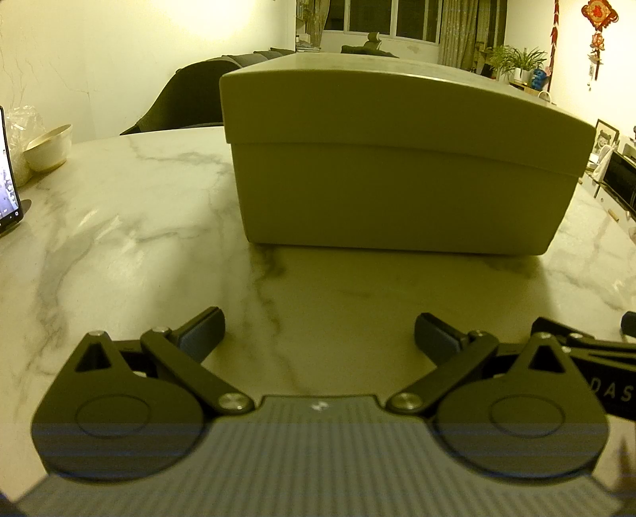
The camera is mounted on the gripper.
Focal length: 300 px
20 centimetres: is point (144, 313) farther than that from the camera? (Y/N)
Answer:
N
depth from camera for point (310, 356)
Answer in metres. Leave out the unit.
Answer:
0.137
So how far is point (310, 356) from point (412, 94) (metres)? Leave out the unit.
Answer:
0.138
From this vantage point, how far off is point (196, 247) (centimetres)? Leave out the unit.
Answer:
19.8
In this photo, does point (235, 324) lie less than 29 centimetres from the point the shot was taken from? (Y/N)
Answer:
Y
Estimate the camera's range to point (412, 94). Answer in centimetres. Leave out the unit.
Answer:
12.4
